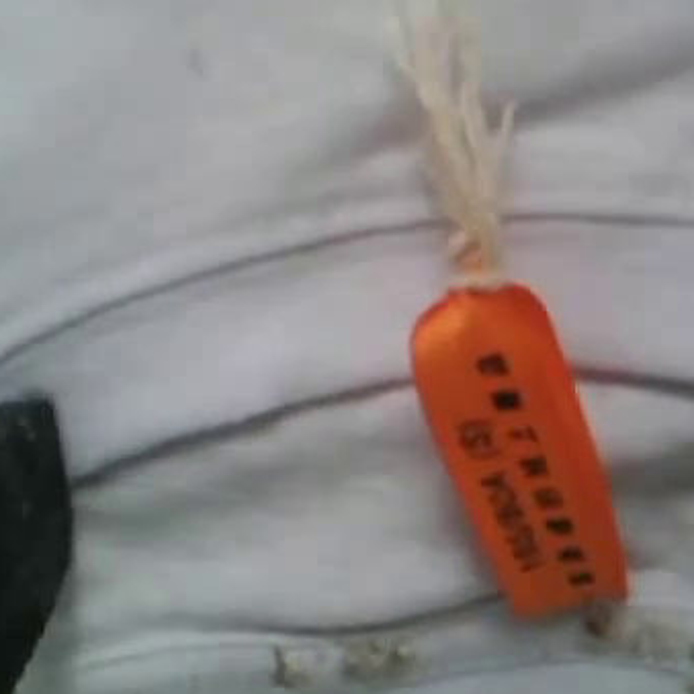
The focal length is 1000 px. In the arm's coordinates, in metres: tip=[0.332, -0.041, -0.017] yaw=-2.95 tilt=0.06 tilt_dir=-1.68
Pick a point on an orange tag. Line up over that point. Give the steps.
Orange tag: pixel (521, 453)
Going straight down, the gripper lands at: (458, 468)
Error right in the image ≈ 0.005 m
Error up in the image ≈ 0.011 m
Image right, in the arm's axes = (cos(yaw), sin(yaw)) = (cos(-2.95), sin(-2.95)) = (-0.982, -0.190)
Image up, in the arm's axes = (-sin(yaw), cos(yaw)) = (0.190, -0.982)
Move = error right × image right + error up × image up = 0.005 × (-0.982, -0.190) + 0.011 × (0.190, -0.982) = (-0.003, -0.012) m
Target = tip + move = (0.332, -0.041) + (-0.003, -0.012) = (0.329, -0.053) m
Length of the move = √((-0.003)² + (-0.012)²) = 0.012 m
Lined up to begin with (within 0.02 m)? 0.012 < 0.02, so yes
